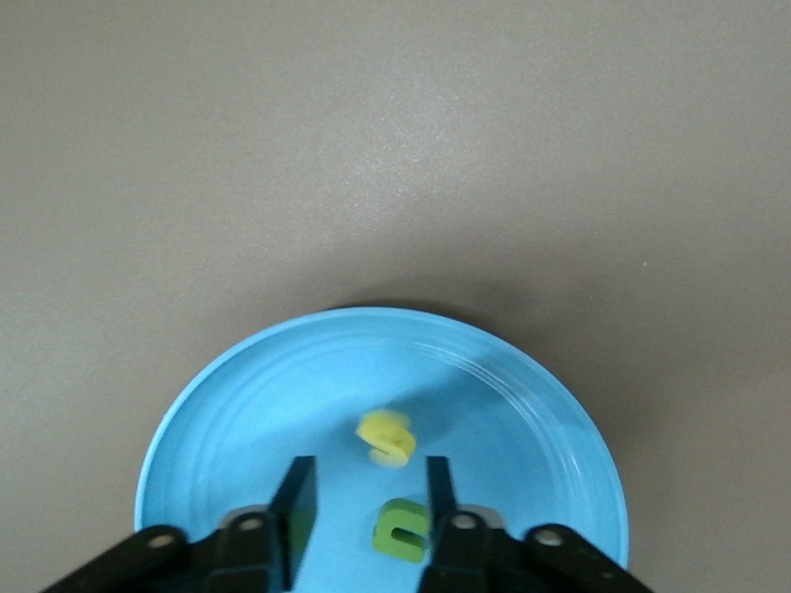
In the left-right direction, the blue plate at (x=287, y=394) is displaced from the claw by 3.7 centimetres left.
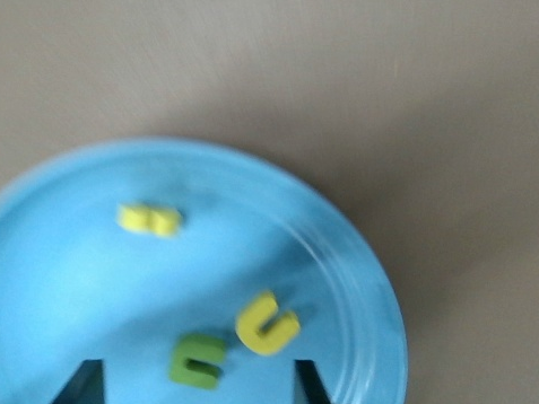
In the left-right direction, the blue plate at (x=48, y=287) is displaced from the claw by 7.1 centimetres left.
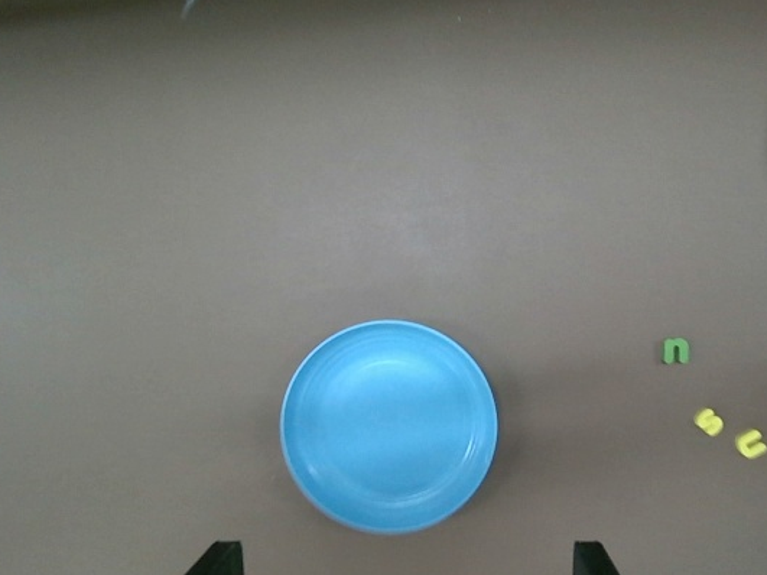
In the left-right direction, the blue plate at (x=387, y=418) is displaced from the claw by 4.4 centimetres left.
